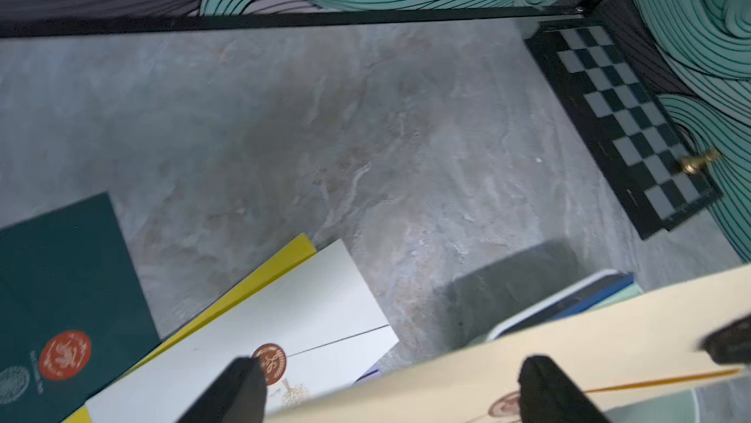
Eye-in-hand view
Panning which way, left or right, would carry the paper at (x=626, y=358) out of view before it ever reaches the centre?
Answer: Left
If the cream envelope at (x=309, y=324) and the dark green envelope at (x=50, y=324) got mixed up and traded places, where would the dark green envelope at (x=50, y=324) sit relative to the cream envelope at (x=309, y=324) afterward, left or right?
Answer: Right
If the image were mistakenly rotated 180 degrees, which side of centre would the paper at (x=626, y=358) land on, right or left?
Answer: Left
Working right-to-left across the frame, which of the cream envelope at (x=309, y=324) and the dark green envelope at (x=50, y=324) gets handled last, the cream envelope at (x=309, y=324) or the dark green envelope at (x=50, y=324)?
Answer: The dark green envelope
